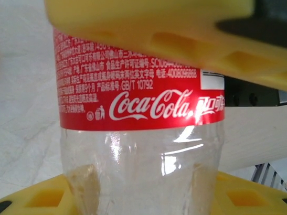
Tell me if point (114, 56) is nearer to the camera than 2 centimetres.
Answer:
no
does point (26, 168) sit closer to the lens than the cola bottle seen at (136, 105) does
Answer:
no
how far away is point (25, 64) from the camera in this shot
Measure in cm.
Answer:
37.2 centimetres
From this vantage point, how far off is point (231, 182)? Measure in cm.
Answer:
7.5 centimetres
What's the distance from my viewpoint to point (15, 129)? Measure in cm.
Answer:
31.1 centimetres
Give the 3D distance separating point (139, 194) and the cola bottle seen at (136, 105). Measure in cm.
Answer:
2.4 centimetres
